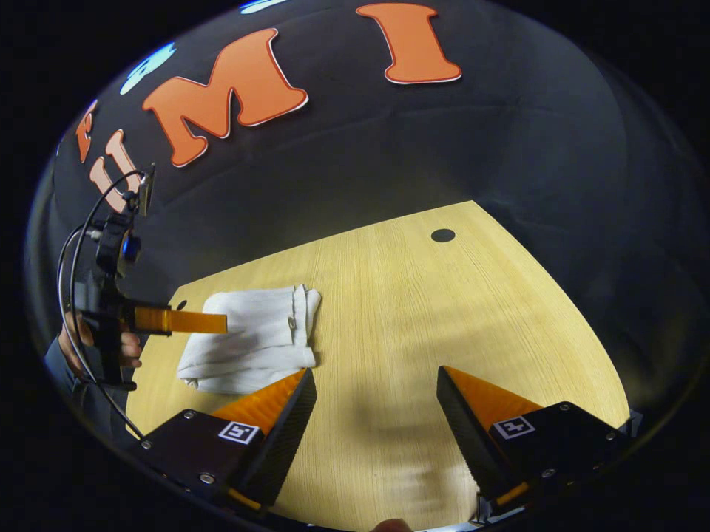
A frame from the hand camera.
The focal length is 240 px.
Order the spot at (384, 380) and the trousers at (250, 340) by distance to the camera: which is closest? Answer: Looks like the spot at (384, 380).
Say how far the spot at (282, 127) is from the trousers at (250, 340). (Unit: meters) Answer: roughly 0.465 m
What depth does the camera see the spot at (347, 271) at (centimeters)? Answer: Looks like 51.5 cm.
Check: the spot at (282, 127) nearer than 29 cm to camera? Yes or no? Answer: No
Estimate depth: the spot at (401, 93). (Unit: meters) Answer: Looks like 0.339 m.
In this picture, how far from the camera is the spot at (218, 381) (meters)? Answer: Around 0.325 m.
